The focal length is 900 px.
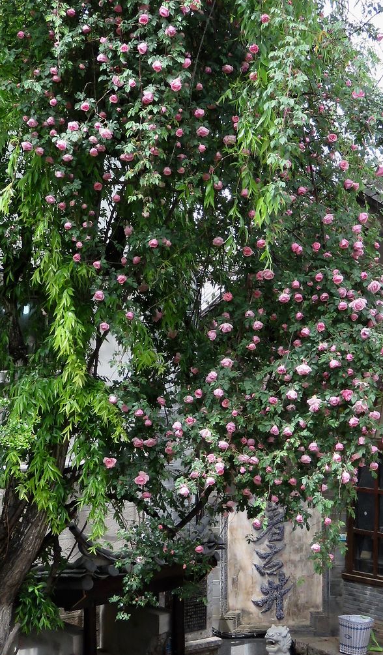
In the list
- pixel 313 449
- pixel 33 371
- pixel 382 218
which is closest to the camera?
pixel 313 449

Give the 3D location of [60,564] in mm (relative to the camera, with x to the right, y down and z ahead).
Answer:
(-1324, 2404, 9127)

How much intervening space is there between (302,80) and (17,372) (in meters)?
3.85

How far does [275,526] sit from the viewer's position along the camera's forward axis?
12.2 meters

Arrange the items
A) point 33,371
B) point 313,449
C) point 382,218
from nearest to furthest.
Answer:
point 313,449
point 33,371
point 382,218

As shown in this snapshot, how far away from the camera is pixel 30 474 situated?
843 cm

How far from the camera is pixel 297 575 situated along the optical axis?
41.1 feet

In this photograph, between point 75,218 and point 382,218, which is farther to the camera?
point 382,218

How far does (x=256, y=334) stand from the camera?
8.04m

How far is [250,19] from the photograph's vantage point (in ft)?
23.6

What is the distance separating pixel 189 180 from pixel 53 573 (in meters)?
4.18

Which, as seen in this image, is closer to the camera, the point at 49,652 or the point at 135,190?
the point at 135,190

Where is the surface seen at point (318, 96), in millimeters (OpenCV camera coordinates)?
(1130, -2059, 7968)

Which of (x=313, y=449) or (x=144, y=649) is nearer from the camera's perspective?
(x=313, y=449)

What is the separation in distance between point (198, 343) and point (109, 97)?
2.54 meters

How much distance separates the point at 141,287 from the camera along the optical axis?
815 centimetres

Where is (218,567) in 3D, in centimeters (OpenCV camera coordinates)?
(37, 332, 1229)

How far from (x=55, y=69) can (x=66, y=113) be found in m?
0.55

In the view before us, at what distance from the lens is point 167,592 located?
1077 centimetres

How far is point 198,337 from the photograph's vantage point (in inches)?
346

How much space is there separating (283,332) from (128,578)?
107 inches

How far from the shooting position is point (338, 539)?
24.0ft

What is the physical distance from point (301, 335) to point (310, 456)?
1.02 m
